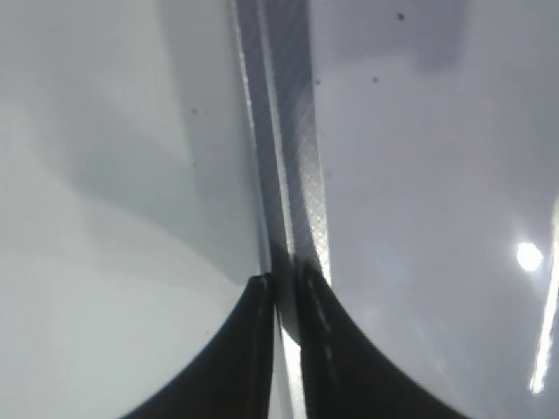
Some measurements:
Prompt: Find the real distance, not the image one, between the grey frame rail located at column 288, row 131 and pixel column 1, row 45. Measure in mm. Reply in plain English.
Response: Roughly 71 millimetres.

Prompt: depth from camera for the grey frame rail located at column 288, row 131
Measure in mm. Reply in plain English.
Response: Maybe 115 millimetres.

Prompt: Say whether pixel column 1, row 45 sits closer to the lens than pixel column 114, row 307 does. Yes or no?
Response: Yes

Prompt: What distance is pixel column 184, row 243 from the camera at? Measure in mm. Reply in plain English.
Response: I'd say 128 millimetres.

Prompt: For this image, determine the depth of pixel column 388, row 127. Measure in mm. Reply in plain English.
Response: Pixel column 388, row 127 sits about 119 millimetres away.

Prompt: Who's closer to the camera, pixel column 377, row 92 or pixel column 479, row 223? Reply in plain English.
Response: It looks like pixel column 377, row 92 is nearer.

Prompt: Please tell me the depth of pixel column 113, row 74 as seen from the camera. Measure in mm. Reply in plain English.
Response: About 106 millimetres.

